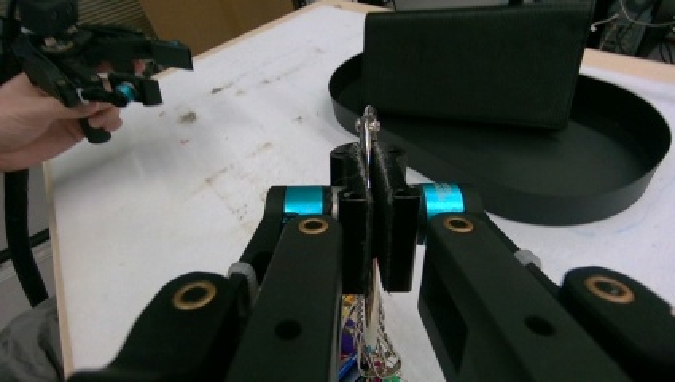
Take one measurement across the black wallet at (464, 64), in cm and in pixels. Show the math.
Physical size ≈ 18.2 cm
Endpoints: (363, 64), (580, 64)
Size in pixels = 580 − 363 = 217 px
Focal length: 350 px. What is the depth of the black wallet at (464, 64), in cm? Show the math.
Distance = focal length × physical size / size in pixels = 350 × 18.2 / 217 = 29.4 cm
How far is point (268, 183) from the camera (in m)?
0.316
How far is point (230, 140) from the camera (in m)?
0.380
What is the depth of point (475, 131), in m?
0.311
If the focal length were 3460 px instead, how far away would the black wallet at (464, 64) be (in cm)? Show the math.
Distance = focal length × physical size / size in pixels = 3460 × 18.2 / 217 = 290.2 cm
